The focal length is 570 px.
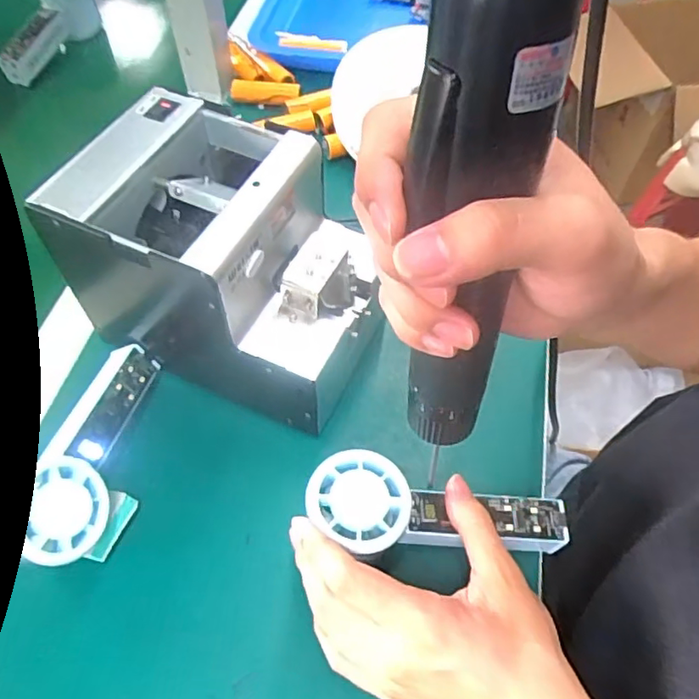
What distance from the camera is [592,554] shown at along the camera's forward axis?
372 millimetres

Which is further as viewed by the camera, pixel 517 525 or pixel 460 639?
pixel 517 525

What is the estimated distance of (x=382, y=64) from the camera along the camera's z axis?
0.554 m

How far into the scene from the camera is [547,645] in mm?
276

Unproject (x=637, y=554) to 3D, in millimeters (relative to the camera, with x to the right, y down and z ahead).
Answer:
(164, 117, 328)

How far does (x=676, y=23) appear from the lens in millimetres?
1470

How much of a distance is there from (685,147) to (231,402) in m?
1.089

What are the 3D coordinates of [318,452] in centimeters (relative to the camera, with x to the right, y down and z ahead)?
(-2.1, 7.1, 39.3)

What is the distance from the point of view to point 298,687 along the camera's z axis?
321mm

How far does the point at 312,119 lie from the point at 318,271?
11.50 inches

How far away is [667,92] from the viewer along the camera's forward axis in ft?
4.186

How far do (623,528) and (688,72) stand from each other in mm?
1622

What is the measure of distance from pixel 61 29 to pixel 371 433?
612 mm

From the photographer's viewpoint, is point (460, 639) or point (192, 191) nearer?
point (460, 639)

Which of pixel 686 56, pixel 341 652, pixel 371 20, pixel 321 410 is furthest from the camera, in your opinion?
pixel 686 56

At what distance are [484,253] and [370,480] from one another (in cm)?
19.3

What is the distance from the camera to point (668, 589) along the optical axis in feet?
0.980

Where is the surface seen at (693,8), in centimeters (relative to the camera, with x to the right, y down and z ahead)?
(89.5, -88.6, 149.4)

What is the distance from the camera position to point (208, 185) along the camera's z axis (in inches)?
14.56

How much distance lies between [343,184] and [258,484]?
0.318 m

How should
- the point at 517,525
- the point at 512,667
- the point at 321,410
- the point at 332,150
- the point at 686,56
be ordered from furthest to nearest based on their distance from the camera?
the point at 686,56 > the point at 332,150 > the point at 321,410 > the point at 517,525 > the point at 512,667

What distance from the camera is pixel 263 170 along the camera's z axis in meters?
0.337

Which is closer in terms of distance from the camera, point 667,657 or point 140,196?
point 667,657
